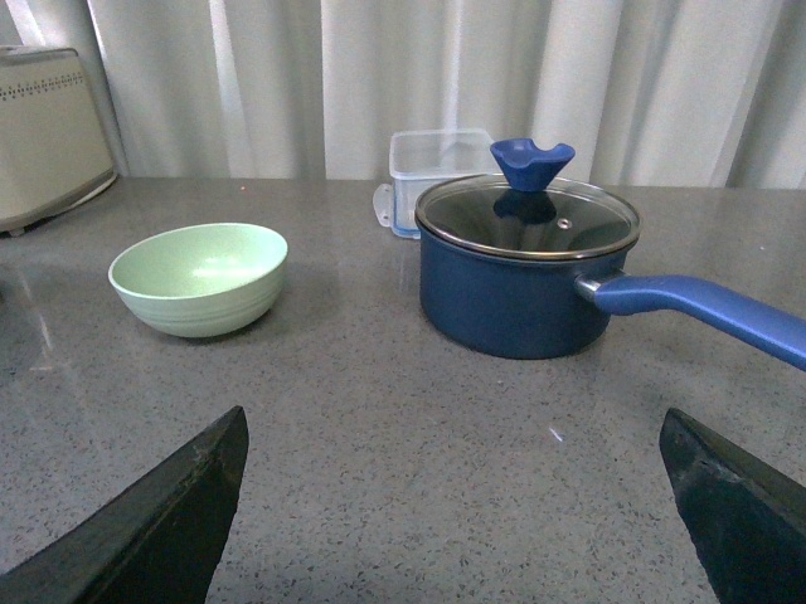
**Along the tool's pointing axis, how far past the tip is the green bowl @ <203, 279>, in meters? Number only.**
0.327

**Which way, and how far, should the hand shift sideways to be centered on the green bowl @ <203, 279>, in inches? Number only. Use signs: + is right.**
-7.5

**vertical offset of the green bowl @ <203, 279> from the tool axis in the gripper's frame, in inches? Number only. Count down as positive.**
5.3

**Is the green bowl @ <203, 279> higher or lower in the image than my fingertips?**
higher

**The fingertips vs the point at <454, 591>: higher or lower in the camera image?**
higher

